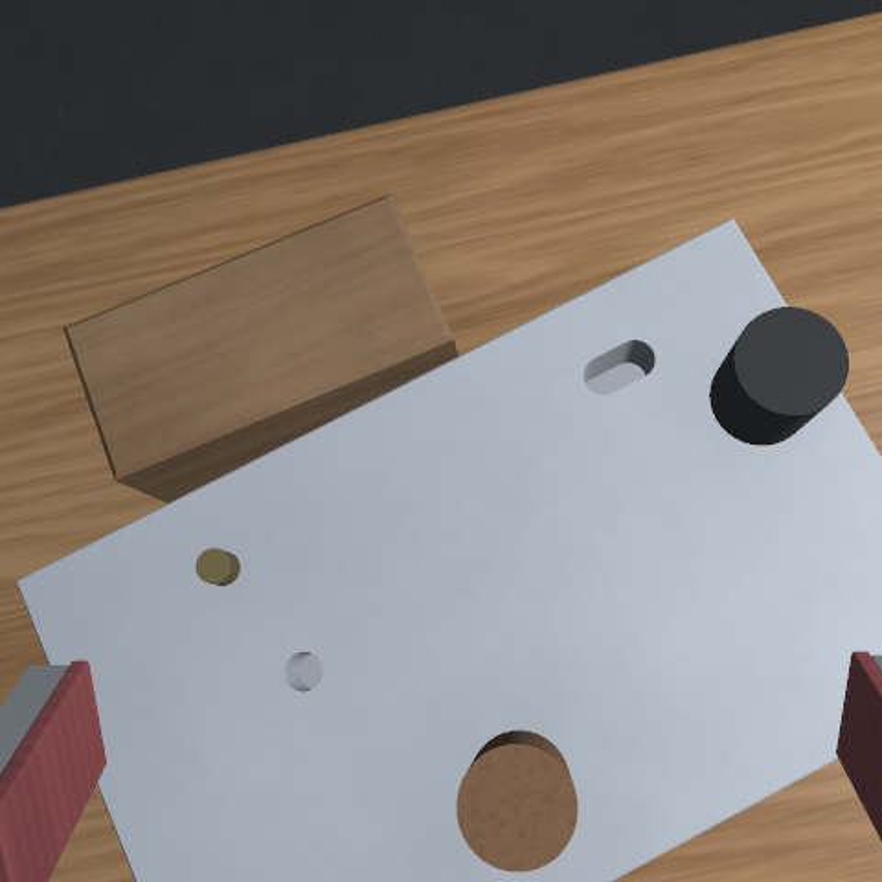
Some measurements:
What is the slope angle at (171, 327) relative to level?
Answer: 0 deg.
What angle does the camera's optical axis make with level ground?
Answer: 77 deg.
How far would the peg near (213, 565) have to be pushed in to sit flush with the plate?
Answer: 0.3 in.
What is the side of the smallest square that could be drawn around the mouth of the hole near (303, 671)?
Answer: 0.3 in.
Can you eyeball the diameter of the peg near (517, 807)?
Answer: 0.8 in.
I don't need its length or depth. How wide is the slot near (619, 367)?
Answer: 0.3 in.
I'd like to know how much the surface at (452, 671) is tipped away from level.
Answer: 0 deg.
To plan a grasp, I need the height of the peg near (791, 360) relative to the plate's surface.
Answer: 1.0 in.
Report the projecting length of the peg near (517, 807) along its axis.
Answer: 1.3 in.
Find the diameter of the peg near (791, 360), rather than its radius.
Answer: 0.8 in.
